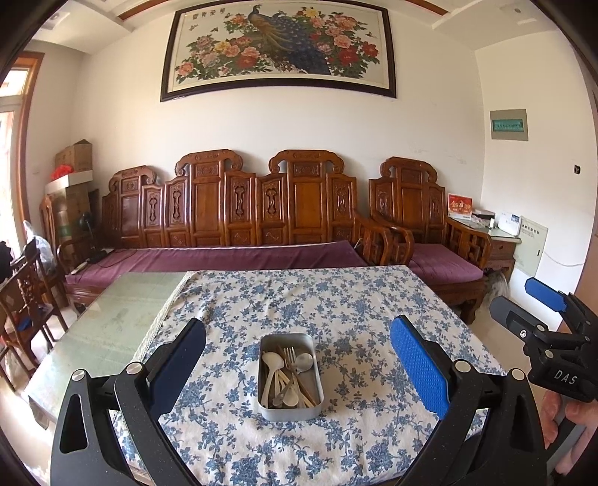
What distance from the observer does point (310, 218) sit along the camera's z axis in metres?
1.57

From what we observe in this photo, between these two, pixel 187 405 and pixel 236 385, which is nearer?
pixel 187 405

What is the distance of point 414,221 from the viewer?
161.2 centimetres

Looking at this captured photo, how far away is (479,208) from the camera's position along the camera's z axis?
1687 millimetres

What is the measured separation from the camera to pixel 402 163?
1.53 metres

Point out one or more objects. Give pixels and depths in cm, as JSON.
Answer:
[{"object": "fork", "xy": [289, 355], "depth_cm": 50.7}]

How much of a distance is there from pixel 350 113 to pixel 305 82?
39.9 cm

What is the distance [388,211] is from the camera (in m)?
1.60

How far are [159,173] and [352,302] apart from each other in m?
1.66

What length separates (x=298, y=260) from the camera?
1.33 meters

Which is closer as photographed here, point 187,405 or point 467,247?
point 187,405

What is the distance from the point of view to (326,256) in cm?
136.2

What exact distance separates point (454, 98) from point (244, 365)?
2416 mm

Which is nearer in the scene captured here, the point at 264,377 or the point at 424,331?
the point at 264,377

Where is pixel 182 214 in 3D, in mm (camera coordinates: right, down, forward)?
(-847, -292, 1511)

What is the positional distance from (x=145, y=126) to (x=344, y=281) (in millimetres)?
1848

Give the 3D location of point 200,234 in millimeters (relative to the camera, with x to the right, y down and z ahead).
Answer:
(-700, -139, 1540)

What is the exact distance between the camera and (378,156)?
1.55 metres
